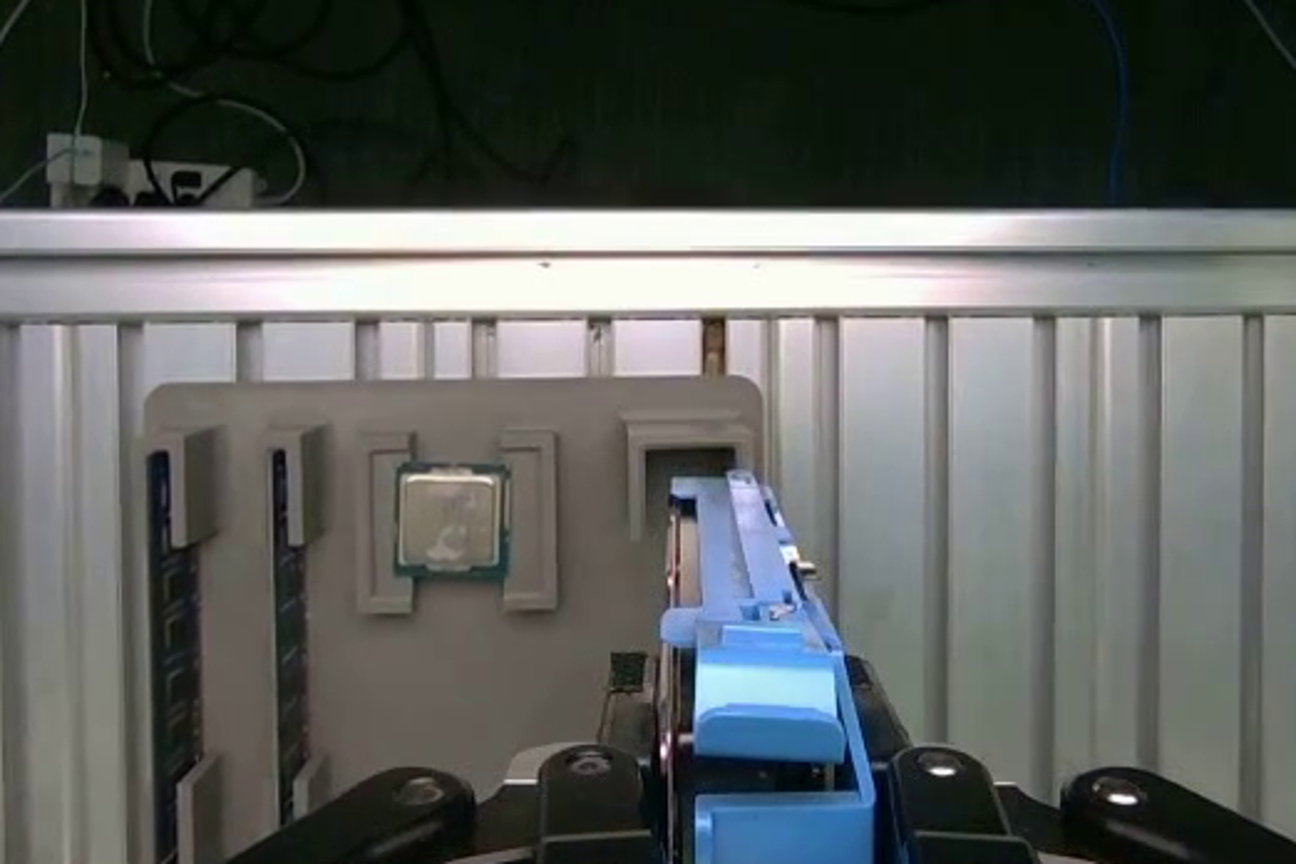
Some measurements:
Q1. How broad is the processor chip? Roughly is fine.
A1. 3 centimetres

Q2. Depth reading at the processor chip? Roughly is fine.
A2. 32 centimetres

